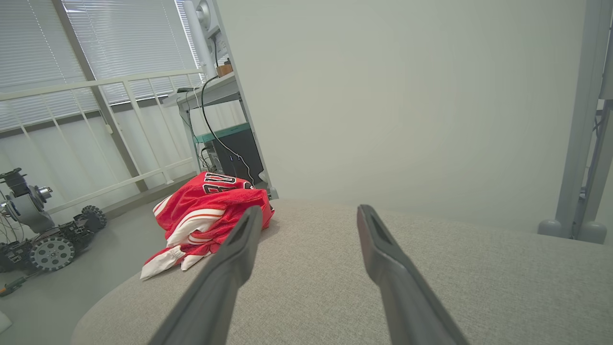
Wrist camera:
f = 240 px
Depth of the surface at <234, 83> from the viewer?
~1.04m.
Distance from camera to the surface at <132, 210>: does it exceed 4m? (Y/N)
N.
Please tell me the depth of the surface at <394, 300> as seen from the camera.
~0.07m.
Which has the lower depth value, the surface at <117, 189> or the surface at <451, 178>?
The surface at <451, 178>.
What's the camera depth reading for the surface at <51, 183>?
~1.75m.
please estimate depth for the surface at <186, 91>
~1.30m.
